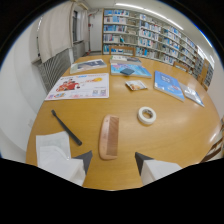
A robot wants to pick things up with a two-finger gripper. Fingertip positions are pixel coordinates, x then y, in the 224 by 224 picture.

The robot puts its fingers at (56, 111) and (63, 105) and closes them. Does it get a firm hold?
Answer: No

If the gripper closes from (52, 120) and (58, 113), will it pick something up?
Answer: No

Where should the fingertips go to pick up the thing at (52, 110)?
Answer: [[50, 116], [57, 110]]

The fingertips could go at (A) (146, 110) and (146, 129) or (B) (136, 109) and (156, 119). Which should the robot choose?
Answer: B

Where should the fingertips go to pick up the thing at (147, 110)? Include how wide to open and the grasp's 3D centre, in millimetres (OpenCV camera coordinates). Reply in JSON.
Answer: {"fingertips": [[135, 110], [157, 121]], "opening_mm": 86, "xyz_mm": [119, 12, 285]}

